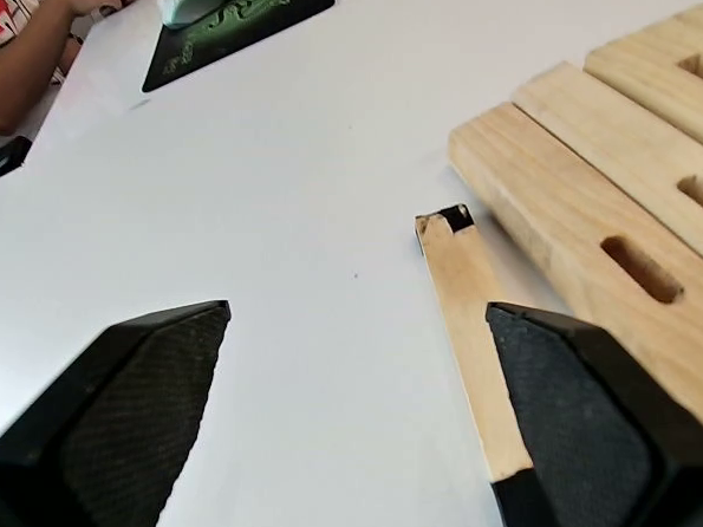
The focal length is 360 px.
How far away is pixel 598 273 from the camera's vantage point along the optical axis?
4.62 inches

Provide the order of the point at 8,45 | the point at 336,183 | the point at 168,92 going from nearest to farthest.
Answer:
1. the point at 336,183
2. the point at 168,92
3. the point at 8,45

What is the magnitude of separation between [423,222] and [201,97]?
1.022 ft

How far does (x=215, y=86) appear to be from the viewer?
1.236 ft

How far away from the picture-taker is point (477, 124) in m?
0.181

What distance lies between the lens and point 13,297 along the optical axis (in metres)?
0.255

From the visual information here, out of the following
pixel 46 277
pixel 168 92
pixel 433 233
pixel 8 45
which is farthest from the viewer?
pixel 8 45

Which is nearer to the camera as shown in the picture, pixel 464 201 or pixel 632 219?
pixel 632 219

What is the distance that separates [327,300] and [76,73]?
0.669 m

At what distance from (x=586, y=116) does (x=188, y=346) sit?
0.181 meters

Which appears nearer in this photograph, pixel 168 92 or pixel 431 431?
pixel 431 431

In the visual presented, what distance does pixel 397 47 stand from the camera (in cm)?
30.3

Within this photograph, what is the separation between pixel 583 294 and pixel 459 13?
28.1 cm

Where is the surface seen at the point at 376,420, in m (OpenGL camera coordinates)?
(0.009, -0.058, -0.129)

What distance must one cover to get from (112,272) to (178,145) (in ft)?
0.442

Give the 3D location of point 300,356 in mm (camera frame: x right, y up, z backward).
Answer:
(-22, -41, -156)

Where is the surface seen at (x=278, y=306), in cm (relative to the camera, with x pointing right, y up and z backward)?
(-3.7, -2.2, -17.7)

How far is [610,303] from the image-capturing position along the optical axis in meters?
0.112

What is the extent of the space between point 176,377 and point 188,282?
0.494 ft

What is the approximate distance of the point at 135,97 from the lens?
0.432 meters

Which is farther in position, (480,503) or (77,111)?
(77,111)

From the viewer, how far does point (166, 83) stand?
1.399ft

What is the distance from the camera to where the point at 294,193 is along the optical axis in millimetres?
229
